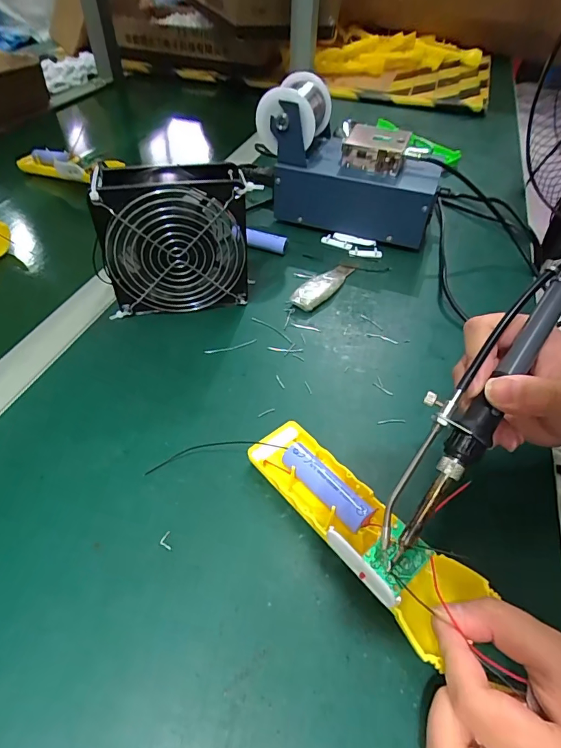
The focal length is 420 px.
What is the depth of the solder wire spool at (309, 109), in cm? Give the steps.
Edge pixels: (305, 71), (305, 151)
Real size ≈ 9.1 cm
Size in pixels = 151 - 71 = 80 px
Depth = focal length · real size / size in pixels = 420 · 9.1 / 80 = 47.8 cm
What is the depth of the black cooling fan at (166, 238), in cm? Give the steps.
Edge pixels: (89, 187), (264, 186)
Real size ≈ 15.4 cm
Size in pixels = √((264 - 89)² + (187 - 186)²) = 175 px
Depth = focal length · real size / size in pixels = 420 · 15.4 / 175 = 37.0 cm
